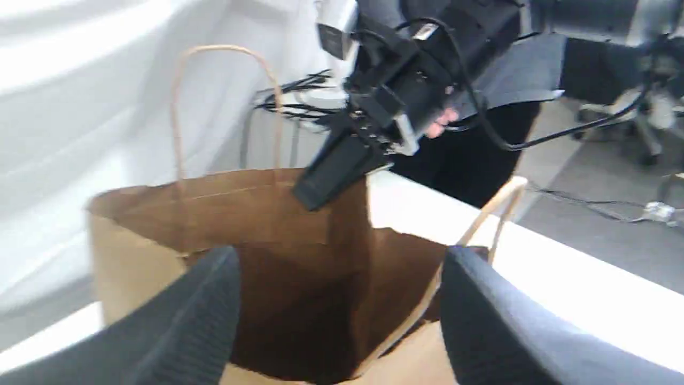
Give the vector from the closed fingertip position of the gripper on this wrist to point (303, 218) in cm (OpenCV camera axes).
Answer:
(-2.9, 1.6, 27.9)

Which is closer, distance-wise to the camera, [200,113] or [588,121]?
[200,113]

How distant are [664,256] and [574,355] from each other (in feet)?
7.911

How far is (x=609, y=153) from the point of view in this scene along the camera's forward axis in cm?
289.5

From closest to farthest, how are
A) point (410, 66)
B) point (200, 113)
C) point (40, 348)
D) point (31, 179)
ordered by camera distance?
point (410, 66)
point (40, 348)
point (31, 179)
point (200, 113)

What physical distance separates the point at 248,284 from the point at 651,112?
121.05 inches

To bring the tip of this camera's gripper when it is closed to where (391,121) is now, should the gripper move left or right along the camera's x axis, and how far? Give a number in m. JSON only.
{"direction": "right", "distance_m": 0.036}

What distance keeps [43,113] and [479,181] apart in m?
0.929

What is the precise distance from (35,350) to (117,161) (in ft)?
2.423

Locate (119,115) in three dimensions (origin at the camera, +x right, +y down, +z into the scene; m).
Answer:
(-0.526, -0.117, 1.174)

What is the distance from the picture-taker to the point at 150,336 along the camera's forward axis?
7.5 centimetres

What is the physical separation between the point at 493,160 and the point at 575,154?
2.131 metres

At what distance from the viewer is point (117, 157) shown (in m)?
1.212

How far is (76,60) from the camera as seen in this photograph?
103.1 cm

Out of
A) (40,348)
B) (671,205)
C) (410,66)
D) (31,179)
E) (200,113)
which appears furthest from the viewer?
(671,205)

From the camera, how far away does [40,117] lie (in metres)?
1.012

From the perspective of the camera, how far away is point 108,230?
11.27 inches

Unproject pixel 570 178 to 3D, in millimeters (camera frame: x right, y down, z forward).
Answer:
(1252, 75, 2587)

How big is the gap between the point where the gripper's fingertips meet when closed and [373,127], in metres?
0.226

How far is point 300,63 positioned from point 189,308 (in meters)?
1.631

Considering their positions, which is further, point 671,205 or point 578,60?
point 578,60

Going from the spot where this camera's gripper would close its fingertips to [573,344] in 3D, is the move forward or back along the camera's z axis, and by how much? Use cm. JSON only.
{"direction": "back", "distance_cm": 4.7}

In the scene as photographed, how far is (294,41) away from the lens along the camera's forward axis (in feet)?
5.259

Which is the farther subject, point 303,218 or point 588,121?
point 588,121

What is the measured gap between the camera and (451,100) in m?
0.357

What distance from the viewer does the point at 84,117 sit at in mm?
1095

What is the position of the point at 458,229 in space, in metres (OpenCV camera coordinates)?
(0.192, 0.103, 0.758)
